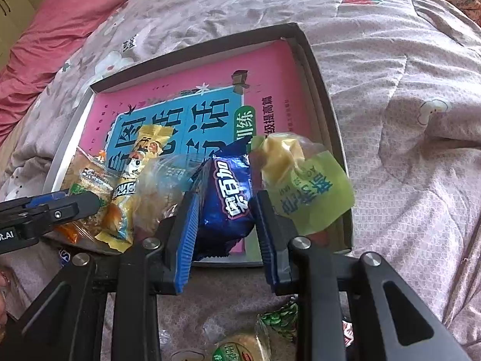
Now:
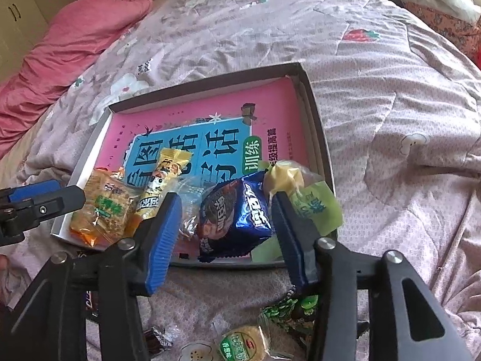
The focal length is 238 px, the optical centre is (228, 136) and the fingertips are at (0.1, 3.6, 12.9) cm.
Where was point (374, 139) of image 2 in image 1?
[388, 105]
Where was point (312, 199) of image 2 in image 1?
[315, 175]
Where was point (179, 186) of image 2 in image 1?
[157, 167]
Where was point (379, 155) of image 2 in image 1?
[395, 125]
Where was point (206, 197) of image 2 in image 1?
[188, 180]
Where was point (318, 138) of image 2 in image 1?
[322, 105]
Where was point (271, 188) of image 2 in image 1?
[262, 165]
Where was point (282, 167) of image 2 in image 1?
[276, 139]
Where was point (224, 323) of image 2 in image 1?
[217, 328]
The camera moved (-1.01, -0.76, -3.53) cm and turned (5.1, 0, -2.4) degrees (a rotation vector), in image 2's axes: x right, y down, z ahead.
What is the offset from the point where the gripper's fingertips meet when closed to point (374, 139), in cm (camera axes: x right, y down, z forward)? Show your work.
Same point in image 1: (388, 105)
Lens distortion: too large to triangulate
Estimated depth ~ 18.9 cm
Right of the camera ~ 13.5 cm
Down from the camera ~ 0.2 cm
Offset = (right, down, depth) - fingertips = (13.5, 0.2, 18.9) - (0.1, 3.6, 12.9) = (13.4, -3.4, 6.0) cm
Would the fingertips close on that exact spot? no
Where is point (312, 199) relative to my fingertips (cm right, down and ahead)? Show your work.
Same point in image 1: (315, 175)
Lens distortion: small
Corrected for the turn = (315, 175) rotated by (-5.1, 0, 2.4) degrees = (315, 201)
Parallax in x = 315 - 312 = 3 px, too small to triangulate
Estimated depth ~ 16.0 cm
Right of the camera ~ 6.1 cm
Down from the camera ~ 4.6 cm
Offset = (right, down, depth) - fingertips = (6.1, 4.6, 16.0) - (0.1, 3.6, 12.9) = (6.0, 1.0, 3.1) cm
Would the fingertips close on that exact spot? no
